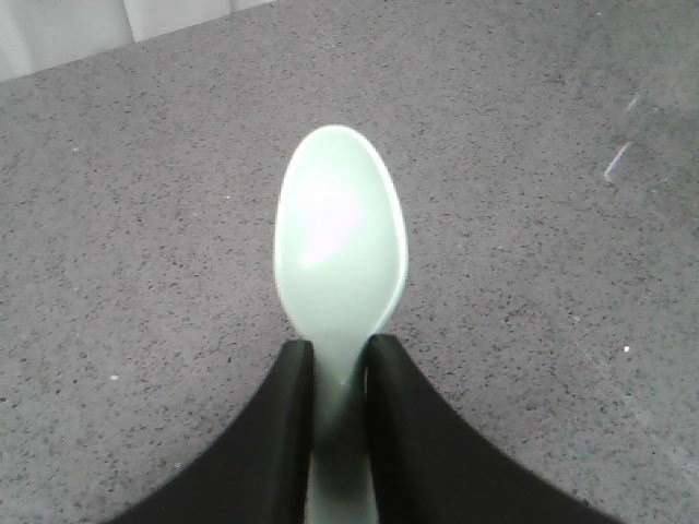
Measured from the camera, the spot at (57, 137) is 17.1 inches away.
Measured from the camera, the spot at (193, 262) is 14.9 inches away.
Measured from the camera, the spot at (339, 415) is 4.5 inches away.
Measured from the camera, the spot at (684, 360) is 13.9 inches away.
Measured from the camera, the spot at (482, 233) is 15.8 inches away.
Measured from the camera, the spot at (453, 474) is 2.7 inches away.
